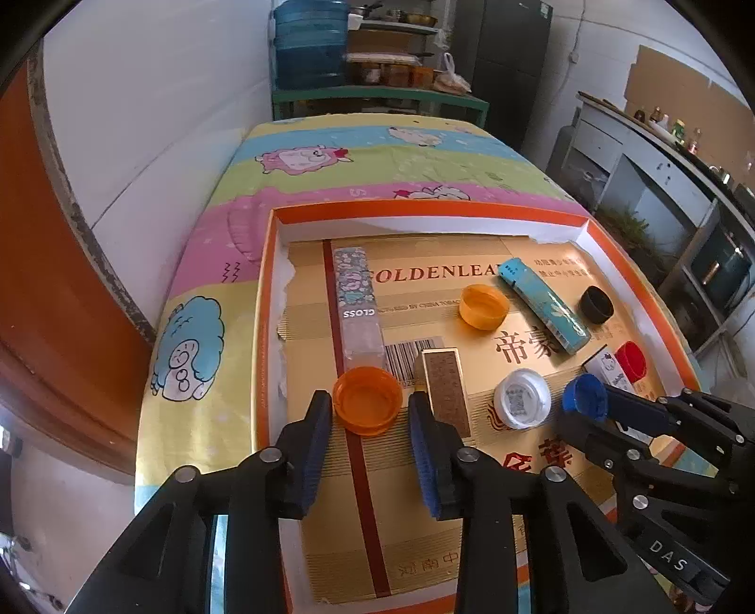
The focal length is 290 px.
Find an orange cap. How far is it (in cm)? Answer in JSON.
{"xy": [367, 407], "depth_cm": 12.3}
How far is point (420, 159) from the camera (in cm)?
33.3
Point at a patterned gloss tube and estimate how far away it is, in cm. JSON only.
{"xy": [358, 302], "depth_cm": 14.7}
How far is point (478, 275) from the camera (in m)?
0.196
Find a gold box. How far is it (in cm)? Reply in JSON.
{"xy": [446, 387], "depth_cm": 12.4}
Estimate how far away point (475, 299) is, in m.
0.169
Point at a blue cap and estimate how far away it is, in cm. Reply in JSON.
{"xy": [585, 396], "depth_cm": 12.8}
